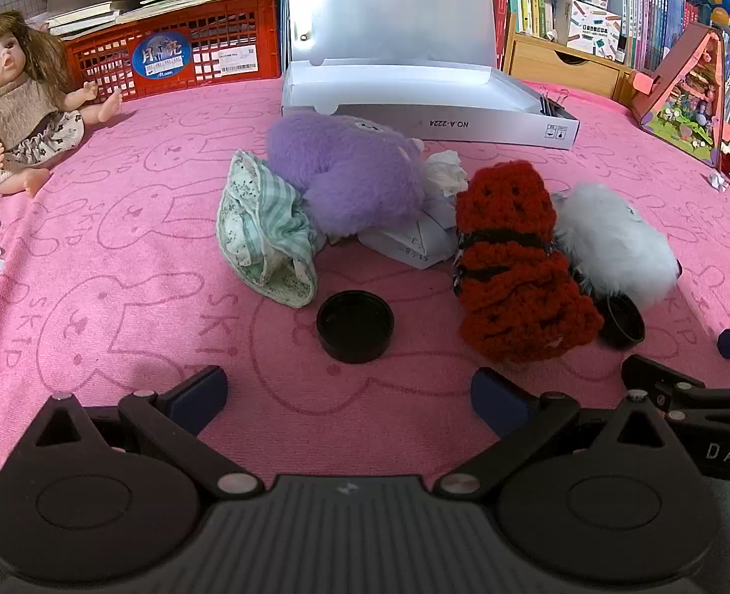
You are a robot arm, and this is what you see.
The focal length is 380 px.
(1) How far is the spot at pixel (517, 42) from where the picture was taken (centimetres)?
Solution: 48.0 centimeters
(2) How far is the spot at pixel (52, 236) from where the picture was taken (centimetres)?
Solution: 21.7 centimeters
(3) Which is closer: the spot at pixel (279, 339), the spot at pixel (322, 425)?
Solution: the spot at pixel (322, 425)
